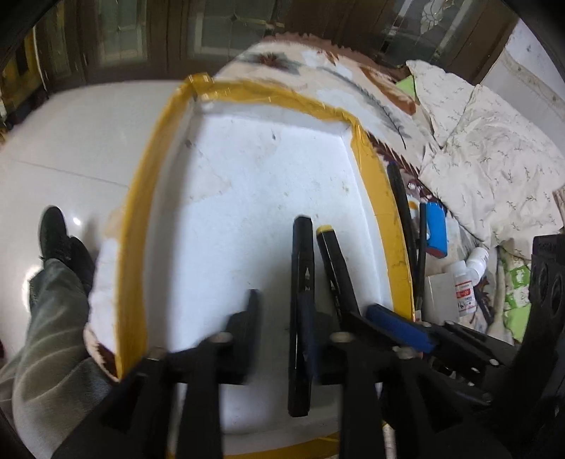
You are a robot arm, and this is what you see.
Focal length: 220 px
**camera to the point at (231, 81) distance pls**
About 16.3 centimetres

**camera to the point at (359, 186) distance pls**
About 21.0 centimetres

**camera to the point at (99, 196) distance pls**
About 55.7 centimetres

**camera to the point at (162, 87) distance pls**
About 88.9 centimetres

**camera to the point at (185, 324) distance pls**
About 12.1 centimetres

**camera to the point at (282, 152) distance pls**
About 20.0 centimetres

